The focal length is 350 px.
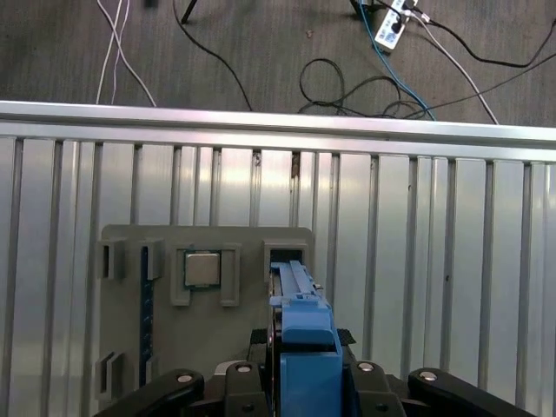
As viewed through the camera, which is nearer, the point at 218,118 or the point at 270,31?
the point at 218,118

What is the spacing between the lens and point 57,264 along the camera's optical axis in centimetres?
34.3

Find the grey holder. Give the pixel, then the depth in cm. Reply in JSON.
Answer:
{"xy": [122, 248], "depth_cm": 33.1}

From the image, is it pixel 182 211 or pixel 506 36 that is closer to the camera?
pixel 182 211

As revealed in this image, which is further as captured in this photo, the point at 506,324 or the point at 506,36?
the point at 506,36

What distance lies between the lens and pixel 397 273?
349mm

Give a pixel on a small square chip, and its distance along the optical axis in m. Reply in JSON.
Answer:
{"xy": [201, 268], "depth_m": 0.327}

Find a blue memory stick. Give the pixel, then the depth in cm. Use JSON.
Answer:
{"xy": [146, 314], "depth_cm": 32.0}

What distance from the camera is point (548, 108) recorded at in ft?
4.041

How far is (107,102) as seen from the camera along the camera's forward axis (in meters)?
1.196

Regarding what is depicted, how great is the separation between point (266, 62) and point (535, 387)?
1.148 meters

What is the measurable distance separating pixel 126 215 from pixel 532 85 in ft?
4.831

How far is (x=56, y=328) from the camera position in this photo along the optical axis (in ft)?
1.121

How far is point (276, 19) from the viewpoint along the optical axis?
120.4 cm

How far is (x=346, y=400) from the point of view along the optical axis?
113 millimetres

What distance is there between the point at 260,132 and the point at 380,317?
0.734 feet

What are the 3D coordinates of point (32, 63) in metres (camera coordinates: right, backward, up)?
(-0.853, -1.195, 0.521)

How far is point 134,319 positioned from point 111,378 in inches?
2.12

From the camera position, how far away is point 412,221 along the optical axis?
0.353 metres

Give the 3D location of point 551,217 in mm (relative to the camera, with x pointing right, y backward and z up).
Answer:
(285, -353, -5)
